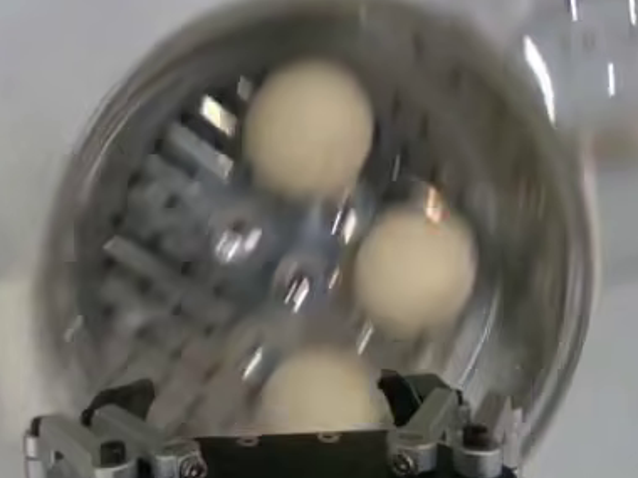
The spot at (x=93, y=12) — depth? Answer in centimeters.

42.8

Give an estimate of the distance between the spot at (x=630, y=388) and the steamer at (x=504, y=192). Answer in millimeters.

392

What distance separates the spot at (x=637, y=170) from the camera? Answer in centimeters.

60.4

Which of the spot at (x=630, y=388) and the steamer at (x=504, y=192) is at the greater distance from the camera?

spot at (x=630, y=388)

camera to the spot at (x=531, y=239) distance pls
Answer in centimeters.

36.9

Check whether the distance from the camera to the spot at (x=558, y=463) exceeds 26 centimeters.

yes

